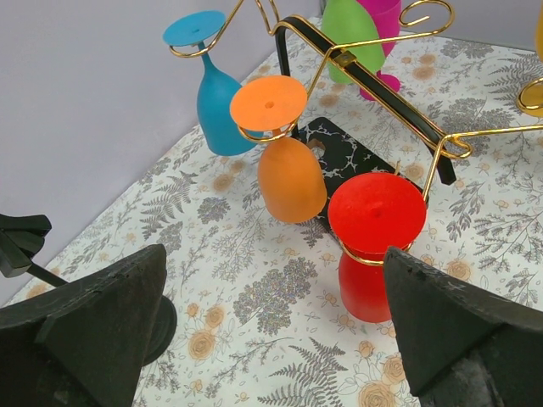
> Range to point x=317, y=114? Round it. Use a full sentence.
Relative to the camera, point x=317, y=114 sits at a depth of 70 cm.
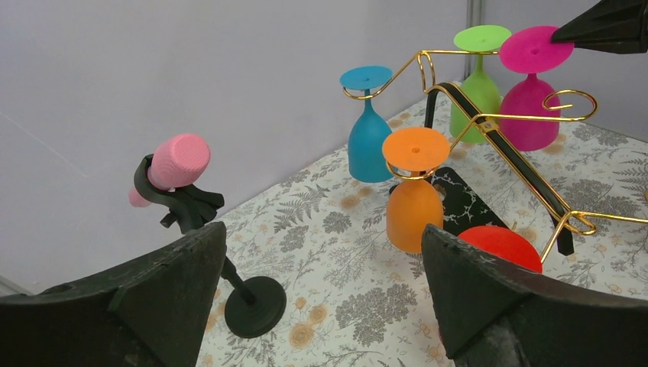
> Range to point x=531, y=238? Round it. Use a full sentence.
Relative to the camera, point x=531, y=238 sits at a depth of 54 cm.
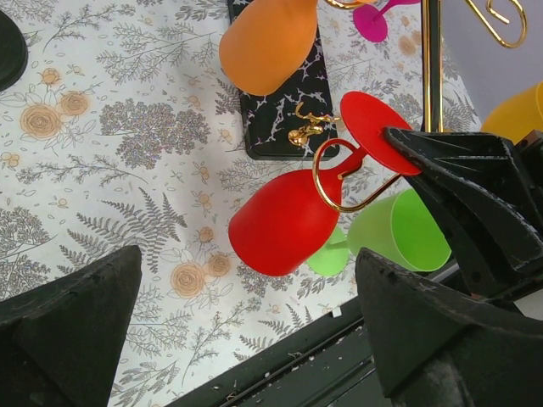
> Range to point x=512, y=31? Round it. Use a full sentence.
Relative to the camera, point x=512, y=31 sits at a depth of 70 cm.
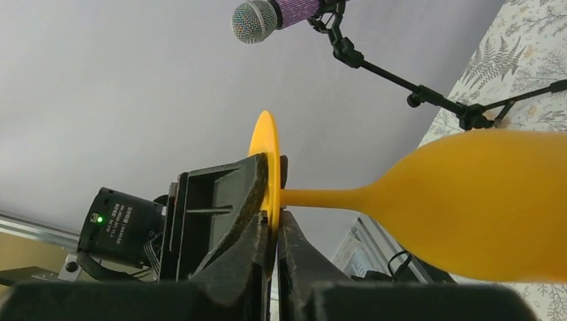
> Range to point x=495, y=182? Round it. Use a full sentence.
Relative to the camera, point x=495, y=182 sits at a depth of 14 cm.
